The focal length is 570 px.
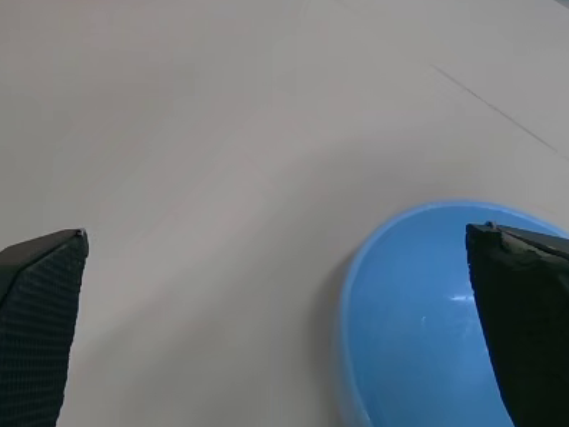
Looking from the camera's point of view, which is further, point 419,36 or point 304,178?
point 419,36

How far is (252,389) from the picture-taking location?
229mm

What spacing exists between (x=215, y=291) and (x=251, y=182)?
66mm

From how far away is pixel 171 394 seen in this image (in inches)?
8.57

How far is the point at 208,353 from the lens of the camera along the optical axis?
0.233 m

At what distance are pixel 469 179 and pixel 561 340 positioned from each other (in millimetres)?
277

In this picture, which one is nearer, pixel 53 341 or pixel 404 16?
pixel 53 341

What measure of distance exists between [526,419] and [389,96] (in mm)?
300

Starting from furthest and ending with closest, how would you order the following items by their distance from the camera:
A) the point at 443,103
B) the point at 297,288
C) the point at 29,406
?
the point at 443,103 → the point at 297,288 → the point at 29,406

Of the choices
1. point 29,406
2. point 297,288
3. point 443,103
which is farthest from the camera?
point 443,103

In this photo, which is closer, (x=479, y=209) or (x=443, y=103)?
(x=479, y=209)

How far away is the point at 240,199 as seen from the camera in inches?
11.14

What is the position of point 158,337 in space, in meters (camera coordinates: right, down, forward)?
(-0.052, 0.051, 0.231)

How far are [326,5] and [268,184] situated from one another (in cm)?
17.9

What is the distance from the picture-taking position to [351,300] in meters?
0.234

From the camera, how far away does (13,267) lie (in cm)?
7.4

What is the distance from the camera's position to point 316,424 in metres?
0.228

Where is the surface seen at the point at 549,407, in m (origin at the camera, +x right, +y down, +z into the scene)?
(0.035, 0.026, 0.079)

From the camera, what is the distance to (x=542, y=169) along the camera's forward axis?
0.364 m

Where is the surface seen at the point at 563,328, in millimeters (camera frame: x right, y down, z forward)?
(35, 14, 75)

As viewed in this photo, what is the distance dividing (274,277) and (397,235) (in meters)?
0.058

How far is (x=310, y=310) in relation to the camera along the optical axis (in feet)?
0.845

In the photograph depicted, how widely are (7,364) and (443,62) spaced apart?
38.6cm
